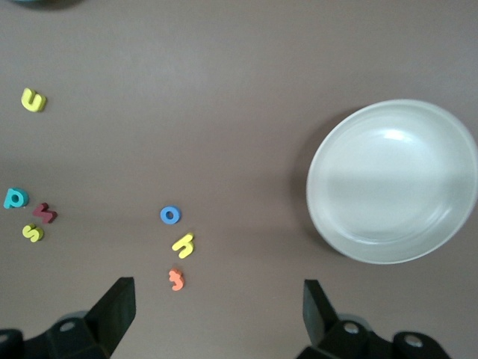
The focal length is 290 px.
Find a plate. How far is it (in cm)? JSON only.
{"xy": [391, 179], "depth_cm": 35.7}
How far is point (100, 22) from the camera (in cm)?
35.0
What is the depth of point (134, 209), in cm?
39.5
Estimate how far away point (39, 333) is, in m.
0.448
